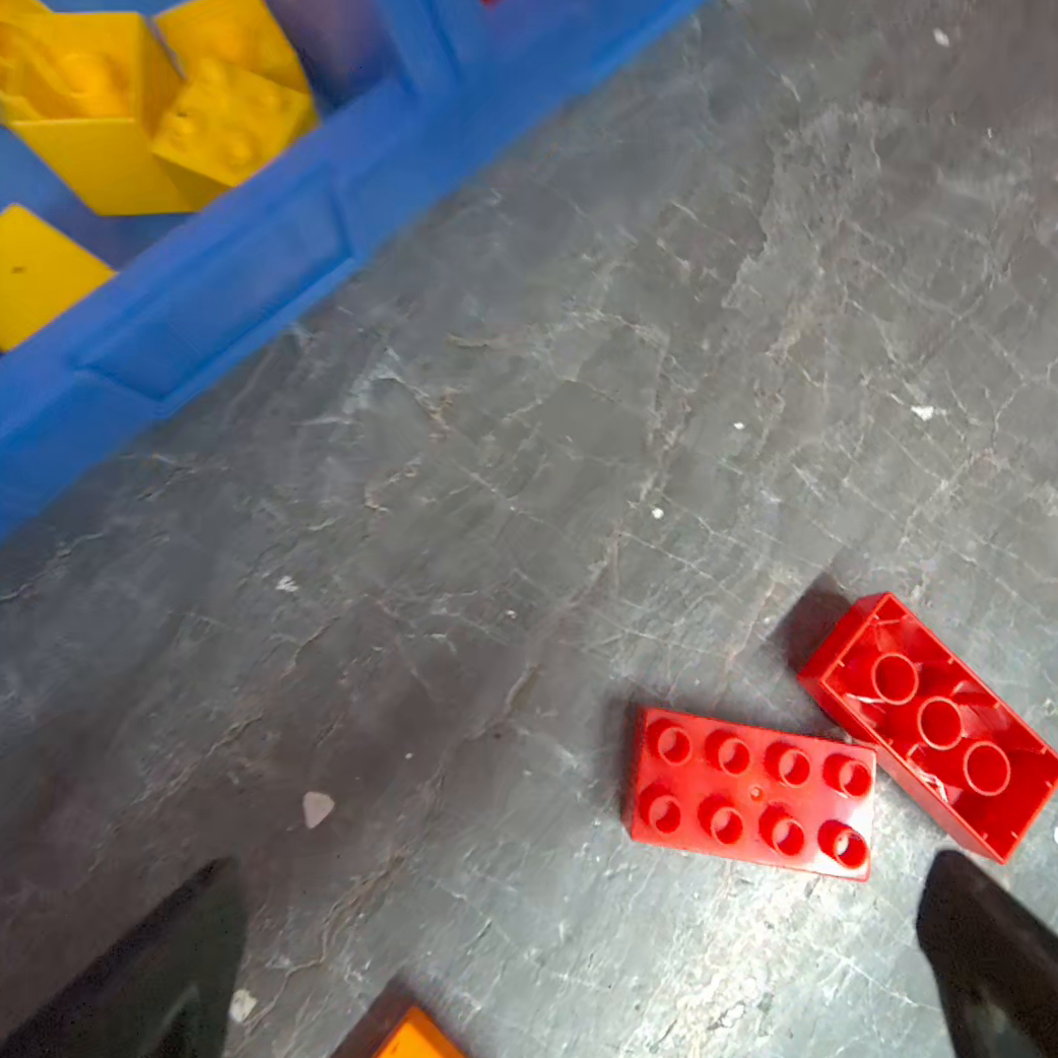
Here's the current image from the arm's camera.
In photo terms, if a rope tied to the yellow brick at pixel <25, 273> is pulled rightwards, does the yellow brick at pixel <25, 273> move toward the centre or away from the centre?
toward the centre
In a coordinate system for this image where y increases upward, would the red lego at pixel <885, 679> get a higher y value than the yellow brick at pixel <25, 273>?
no
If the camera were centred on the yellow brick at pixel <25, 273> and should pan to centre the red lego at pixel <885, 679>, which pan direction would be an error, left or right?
left
